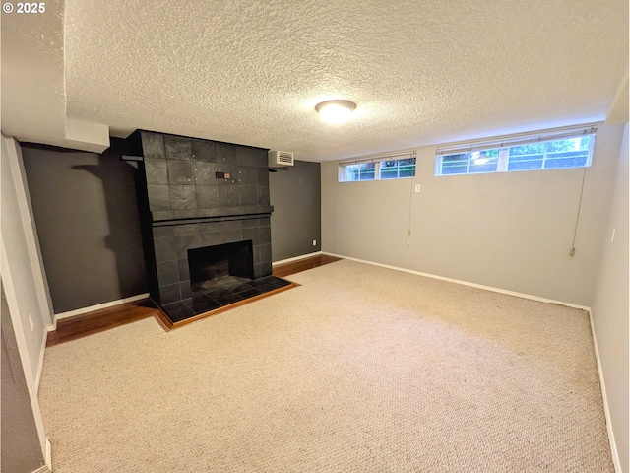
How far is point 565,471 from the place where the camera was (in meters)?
1.17

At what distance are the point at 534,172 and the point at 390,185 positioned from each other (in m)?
1.87

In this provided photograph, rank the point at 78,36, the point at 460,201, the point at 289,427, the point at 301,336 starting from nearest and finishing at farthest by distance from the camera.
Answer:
the point at 78,36 → the point at 289,427 → the point at 301,336 → the point at 460,201

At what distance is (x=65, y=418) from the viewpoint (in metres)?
1.49

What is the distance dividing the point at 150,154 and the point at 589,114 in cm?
438

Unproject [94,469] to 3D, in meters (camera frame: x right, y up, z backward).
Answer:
(-1.08, -1.14, -1.20)

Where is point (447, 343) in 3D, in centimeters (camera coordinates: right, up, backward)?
(118, -95, -220)

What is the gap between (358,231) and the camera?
15.9 ft

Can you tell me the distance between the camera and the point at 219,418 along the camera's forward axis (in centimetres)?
148

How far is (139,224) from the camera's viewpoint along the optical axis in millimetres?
3137

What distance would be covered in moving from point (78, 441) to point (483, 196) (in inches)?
172

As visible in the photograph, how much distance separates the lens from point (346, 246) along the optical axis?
513cm

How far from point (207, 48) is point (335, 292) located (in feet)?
9.38

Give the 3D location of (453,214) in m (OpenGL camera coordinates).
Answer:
(2.02, 0.32, -3.60)

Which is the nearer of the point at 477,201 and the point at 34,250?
the point at 34,250

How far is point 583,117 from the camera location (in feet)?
7.80

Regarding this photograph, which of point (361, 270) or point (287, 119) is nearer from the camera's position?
point (287, 119)

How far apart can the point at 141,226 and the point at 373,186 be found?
3634 mm

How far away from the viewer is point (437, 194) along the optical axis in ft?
12.2

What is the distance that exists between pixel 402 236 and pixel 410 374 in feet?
8.93

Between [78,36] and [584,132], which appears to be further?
[584,132]

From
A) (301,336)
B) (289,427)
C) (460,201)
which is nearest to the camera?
(289,427)

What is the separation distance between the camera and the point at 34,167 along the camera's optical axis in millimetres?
2465
